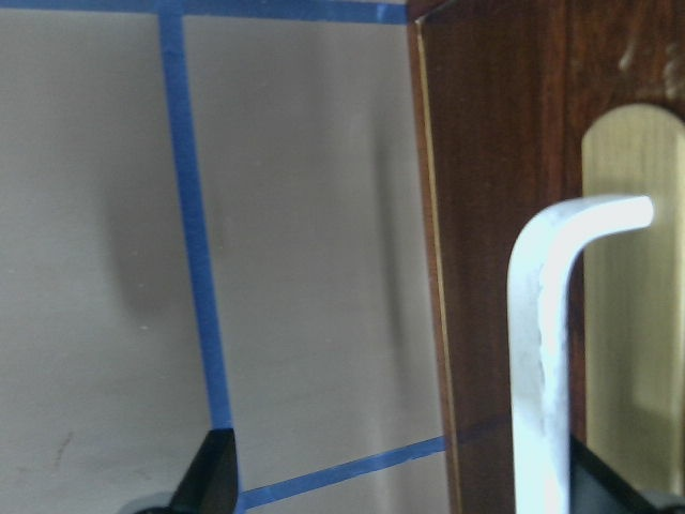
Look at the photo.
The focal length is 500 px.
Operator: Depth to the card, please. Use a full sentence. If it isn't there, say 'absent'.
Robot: absent
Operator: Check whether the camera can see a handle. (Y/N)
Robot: Y
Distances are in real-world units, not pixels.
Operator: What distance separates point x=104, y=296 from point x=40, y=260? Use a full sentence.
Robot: In the real scene, point x=104, y=296 and point x=40, y=260 are separated by 0.03 m, point to point.
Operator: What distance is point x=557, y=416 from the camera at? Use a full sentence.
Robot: Point x=557, y=416 lies at roughly 0.12 m from the camera.
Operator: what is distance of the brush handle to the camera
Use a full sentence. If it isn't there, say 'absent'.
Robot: absent
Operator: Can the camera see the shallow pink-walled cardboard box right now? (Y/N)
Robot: N
